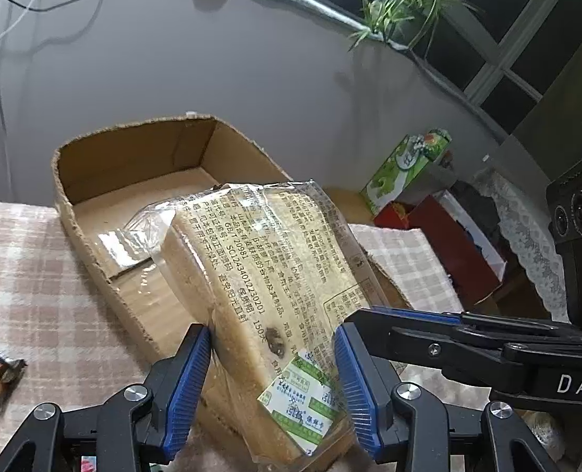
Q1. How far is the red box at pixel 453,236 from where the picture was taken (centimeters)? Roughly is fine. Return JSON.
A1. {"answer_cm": 74}

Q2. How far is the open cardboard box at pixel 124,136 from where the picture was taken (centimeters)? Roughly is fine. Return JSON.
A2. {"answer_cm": 22}

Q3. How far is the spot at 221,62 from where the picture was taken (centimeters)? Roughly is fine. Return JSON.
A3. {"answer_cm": 52}

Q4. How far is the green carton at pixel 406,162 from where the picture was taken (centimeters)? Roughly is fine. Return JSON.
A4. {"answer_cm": 83}

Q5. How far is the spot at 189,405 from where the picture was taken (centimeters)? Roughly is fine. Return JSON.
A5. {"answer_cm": 8}

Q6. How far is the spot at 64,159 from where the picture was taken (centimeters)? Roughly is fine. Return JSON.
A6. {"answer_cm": 18}

